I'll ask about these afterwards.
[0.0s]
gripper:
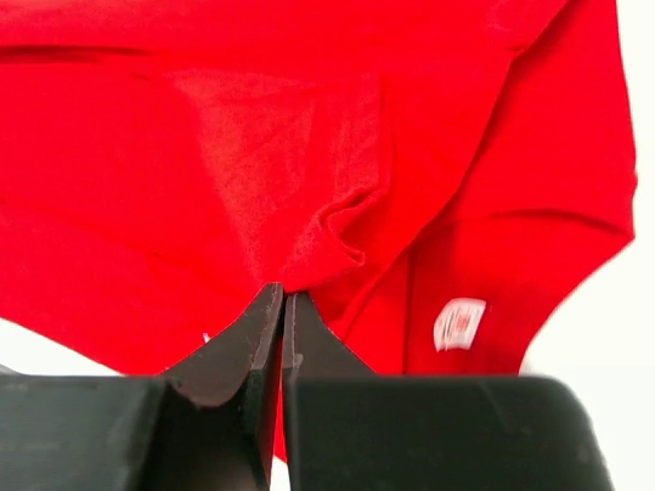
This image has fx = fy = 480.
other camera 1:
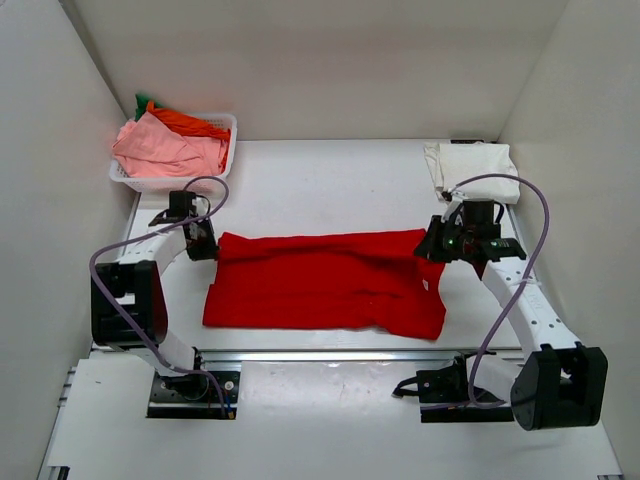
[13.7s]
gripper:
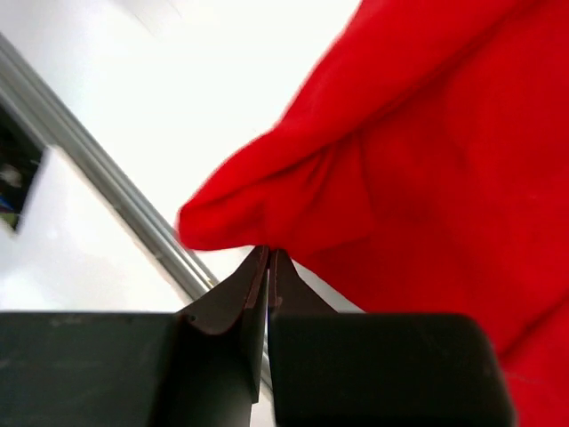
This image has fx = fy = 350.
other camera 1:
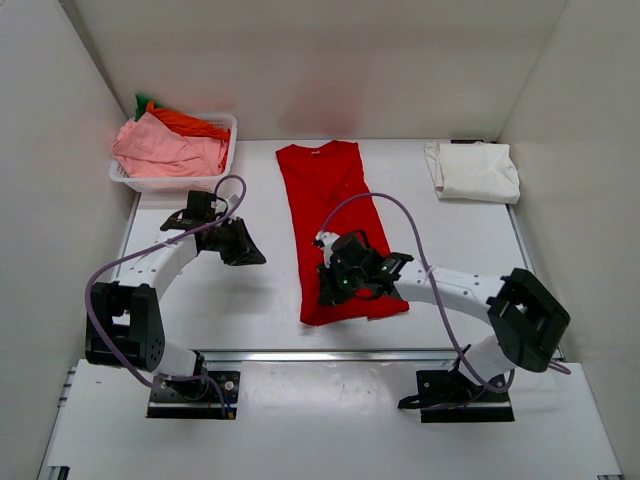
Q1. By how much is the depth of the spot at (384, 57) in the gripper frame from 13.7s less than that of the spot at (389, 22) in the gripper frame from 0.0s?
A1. 11.3 cm

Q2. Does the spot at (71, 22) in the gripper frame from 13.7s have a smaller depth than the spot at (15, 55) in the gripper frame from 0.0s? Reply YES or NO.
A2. YES

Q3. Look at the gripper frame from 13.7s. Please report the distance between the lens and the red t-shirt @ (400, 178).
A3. 16.5 cm

